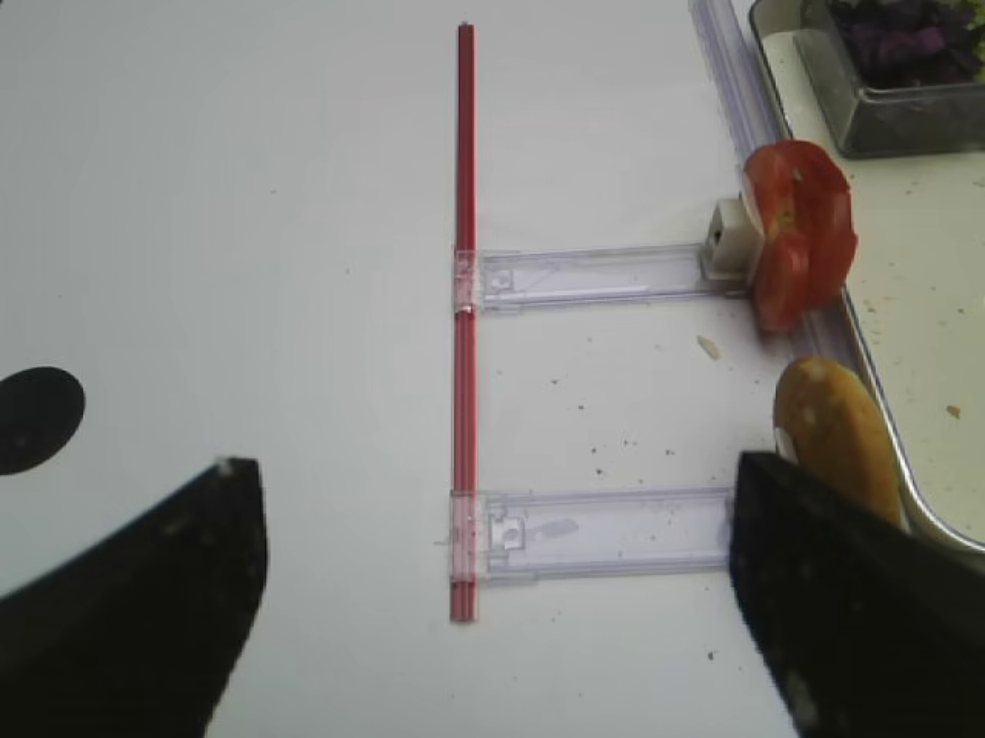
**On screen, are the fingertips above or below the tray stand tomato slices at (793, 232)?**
below

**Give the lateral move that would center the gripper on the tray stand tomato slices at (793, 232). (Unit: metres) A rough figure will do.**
0.13 m right

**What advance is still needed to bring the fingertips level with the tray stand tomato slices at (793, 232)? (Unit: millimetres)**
210 mm

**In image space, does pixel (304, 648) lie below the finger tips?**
yes

